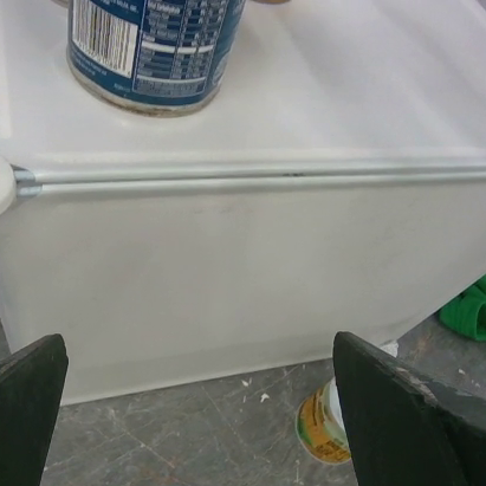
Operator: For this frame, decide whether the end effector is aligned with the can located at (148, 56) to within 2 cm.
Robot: No
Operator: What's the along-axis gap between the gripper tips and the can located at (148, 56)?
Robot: 130 mm
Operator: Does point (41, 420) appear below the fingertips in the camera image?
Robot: Yes
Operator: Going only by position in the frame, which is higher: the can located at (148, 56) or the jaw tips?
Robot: The can located at (148, 56)
